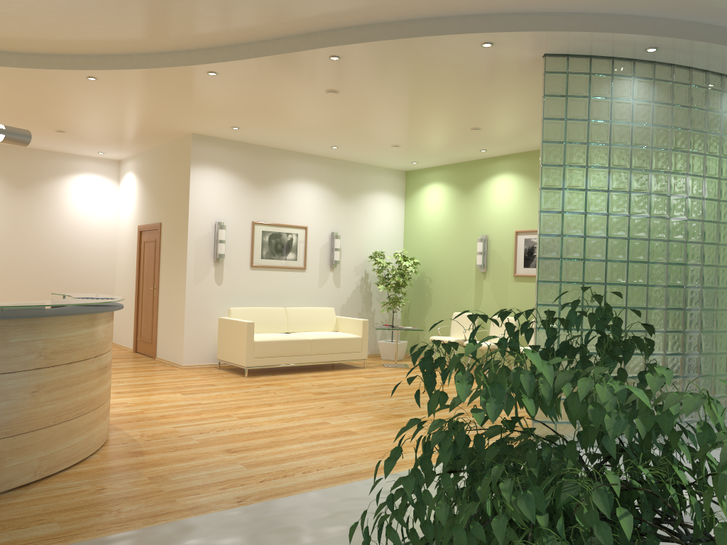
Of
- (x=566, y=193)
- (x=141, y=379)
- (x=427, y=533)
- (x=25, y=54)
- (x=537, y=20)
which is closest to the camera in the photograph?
(x=427, y=533)

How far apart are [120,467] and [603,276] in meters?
4.11

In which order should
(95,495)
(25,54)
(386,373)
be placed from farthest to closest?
(386,373)
(25,54)
(95,495)

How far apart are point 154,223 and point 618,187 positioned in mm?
7147

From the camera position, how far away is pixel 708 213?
224 inches

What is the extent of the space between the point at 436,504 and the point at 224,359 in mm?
8581

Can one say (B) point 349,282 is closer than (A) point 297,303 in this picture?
No

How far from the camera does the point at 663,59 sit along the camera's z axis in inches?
214

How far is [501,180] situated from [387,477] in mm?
6404

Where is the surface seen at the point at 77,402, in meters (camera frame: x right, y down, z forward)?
(-1.98, 0.90, 4.36)

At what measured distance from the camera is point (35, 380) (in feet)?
13.0

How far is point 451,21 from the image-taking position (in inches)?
198

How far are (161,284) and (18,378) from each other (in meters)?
5.90

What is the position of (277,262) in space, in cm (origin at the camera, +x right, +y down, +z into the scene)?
(-135, -15, 984)

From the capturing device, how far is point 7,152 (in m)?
10.3

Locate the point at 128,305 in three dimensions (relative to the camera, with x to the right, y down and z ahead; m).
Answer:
(-4.05, 0.57, 10.83)

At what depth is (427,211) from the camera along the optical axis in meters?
11.0

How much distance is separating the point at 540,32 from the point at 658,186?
1.74 meters

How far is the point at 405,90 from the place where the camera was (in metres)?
6.57

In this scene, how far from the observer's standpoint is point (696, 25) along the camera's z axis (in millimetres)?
4990

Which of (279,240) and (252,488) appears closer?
(252,488)

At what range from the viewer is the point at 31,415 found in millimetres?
3943
